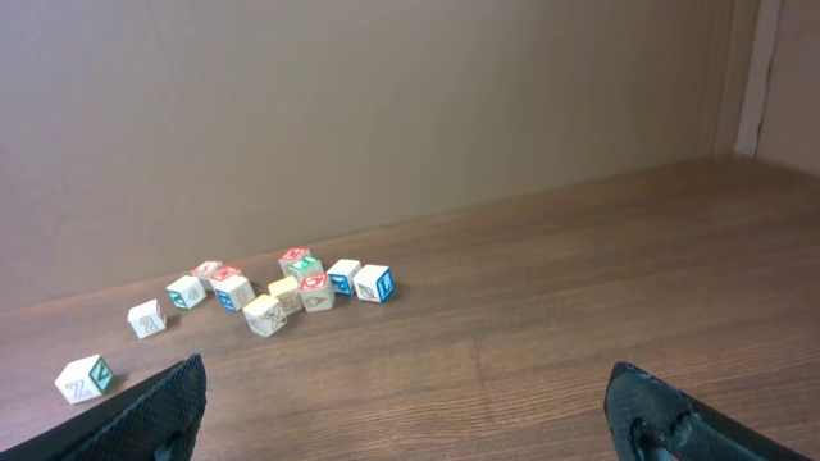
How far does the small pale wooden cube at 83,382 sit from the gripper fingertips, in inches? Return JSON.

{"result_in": 17.6}

